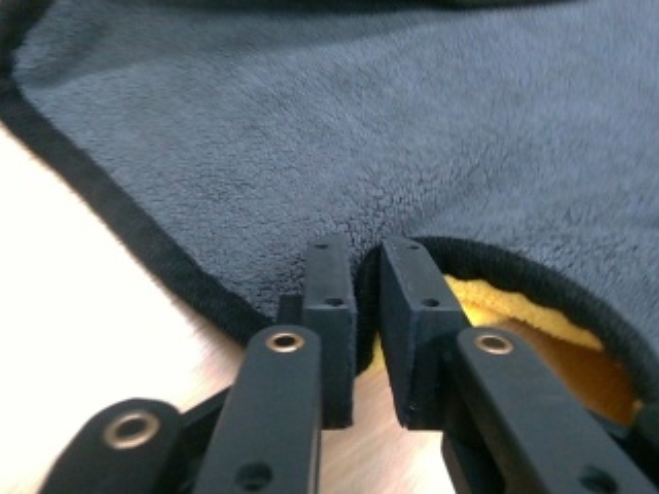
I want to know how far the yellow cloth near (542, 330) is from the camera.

5.1 inches

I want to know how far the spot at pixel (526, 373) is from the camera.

2.4 inches

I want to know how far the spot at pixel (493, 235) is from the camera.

5.0 inches

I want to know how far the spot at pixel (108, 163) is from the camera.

5.1 inches

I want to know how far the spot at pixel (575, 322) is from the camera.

4.5 inches

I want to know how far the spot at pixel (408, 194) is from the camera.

5.4 inches

